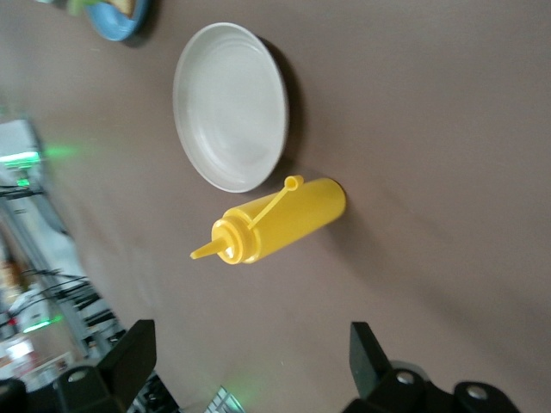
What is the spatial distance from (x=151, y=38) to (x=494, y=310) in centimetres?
59.3

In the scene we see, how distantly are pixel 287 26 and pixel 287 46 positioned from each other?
0.066ft

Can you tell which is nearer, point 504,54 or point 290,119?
point 504,54

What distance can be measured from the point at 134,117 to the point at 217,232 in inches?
19.07

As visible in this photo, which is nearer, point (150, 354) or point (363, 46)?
point (150, 354)

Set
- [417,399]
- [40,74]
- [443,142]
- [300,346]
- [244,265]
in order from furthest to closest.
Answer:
[40,74]
[244,265]
[300,346]
[443,142]
[417,399]

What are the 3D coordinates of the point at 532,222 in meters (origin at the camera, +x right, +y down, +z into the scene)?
(0.191, 0.011, 0.248)

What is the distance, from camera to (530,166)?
241mm

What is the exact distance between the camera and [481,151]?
26.0 centimetres

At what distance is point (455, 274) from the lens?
295 millimetres

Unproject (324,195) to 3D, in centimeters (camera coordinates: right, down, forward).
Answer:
(4.5, -1.2, 32.3)

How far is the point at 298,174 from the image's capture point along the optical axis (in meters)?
0.393

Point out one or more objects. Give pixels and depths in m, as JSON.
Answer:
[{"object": "glossy yellow plastic squeeze bottle", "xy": [279, 220], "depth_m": 0.270}]

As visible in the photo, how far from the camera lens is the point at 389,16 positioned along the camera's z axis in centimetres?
28.3

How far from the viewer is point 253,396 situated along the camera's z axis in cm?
58.5

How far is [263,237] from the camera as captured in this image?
256 millimetres

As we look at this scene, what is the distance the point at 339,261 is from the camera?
38.2cm

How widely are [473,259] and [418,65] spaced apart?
170mm
